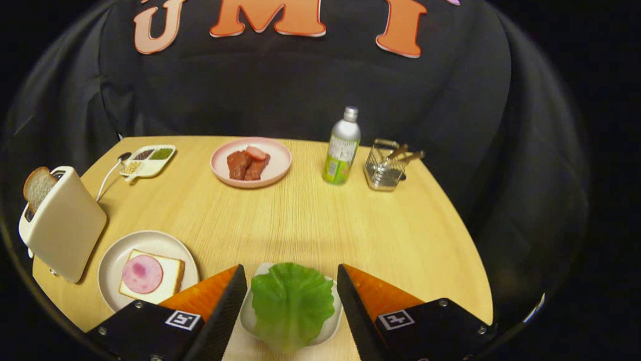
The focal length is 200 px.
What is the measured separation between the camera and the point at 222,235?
32.0cm

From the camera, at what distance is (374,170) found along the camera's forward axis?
0.482m

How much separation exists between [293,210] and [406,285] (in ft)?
0.885

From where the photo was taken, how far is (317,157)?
0.577 m

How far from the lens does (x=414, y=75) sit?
0.516 metres

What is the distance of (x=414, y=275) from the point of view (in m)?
0.301

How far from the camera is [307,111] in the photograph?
629mm

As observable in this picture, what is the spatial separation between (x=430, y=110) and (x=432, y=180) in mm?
275

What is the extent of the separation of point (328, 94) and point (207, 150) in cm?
41.8

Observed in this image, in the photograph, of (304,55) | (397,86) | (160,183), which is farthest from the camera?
(397,86)

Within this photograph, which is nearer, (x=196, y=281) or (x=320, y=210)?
(x=196, y=281)

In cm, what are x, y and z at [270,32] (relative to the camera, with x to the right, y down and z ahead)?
(-12.4, -49.2, 43.1)

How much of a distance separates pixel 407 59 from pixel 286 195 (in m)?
0.574

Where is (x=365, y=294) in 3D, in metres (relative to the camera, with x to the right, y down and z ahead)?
(0.028, 0.072, 0.096)

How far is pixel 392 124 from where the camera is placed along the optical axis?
2.134 feet

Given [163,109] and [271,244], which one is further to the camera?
[163,109]

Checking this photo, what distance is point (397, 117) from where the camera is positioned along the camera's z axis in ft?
2.064
